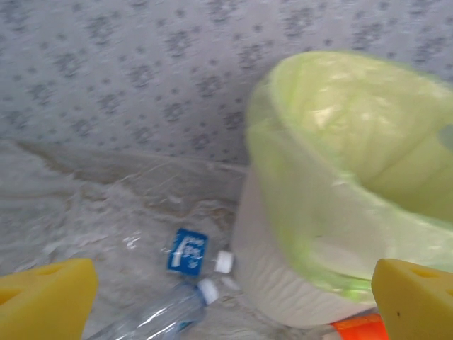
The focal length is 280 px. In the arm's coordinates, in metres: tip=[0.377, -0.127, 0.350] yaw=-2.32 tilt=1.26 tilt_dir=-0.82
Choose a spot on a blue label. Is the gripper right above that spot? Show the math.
Blue label: pixel (187, 250)
Going straight down, the gripper lands: below the picture
Offset right in the picture ≈ -0.008 m
Offset up in the picture ≈ 0.155 m
Picture right, in the arm's axes = (cos(yaw), sin(yaw)) = (cos(-2.32), sin(-2.32)) = (-0.681, -0.732)
Picture up, in the arm's axes = (-sin(yaw), cos(yaw)) = (0.732, -0.681)
Move = offset right * picture right + offset up * picture up = -0.008 * (-0.681, -0.732) + 0.155 * (0.732, -0.681) = (0.119, -0.100) m
New position = tip + move = (0.377, -0.127) + (0.119, -0.100) = (0.496, -0.227) m
Distance to move = sqrt(0.119^2 + (-0.100)^2) = 0.155 m
Lined up (within 0.02 m)? 0.155 >= 0.02, so no
